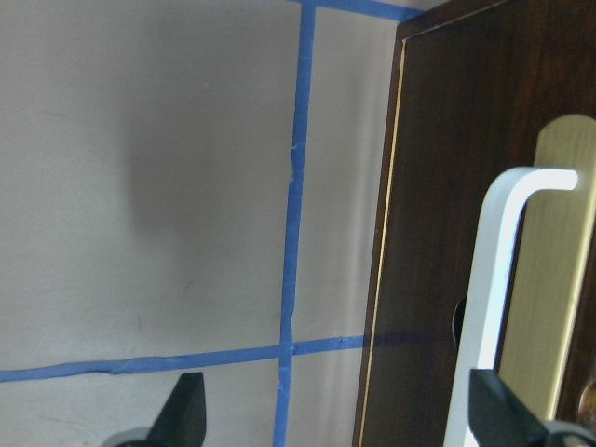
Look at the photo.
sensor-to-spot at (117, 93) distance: 0.252 meters
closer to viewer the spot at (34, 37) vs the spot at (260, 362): the spot at (34, 37)
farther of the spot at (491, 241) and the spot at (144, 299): the spot at (144, 299)
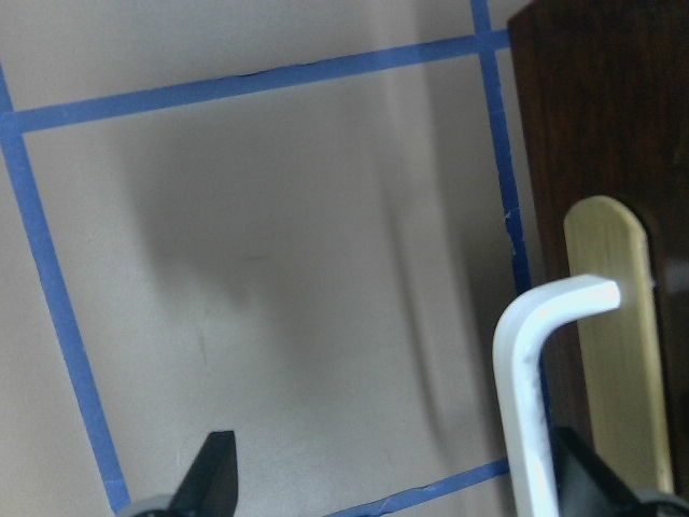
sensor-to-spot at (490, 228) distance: 0.283 meters
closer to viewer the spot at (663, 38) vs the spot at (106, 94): the spot at (663, 38)
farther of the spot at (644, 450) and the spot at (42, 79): the spot at (42, 79)
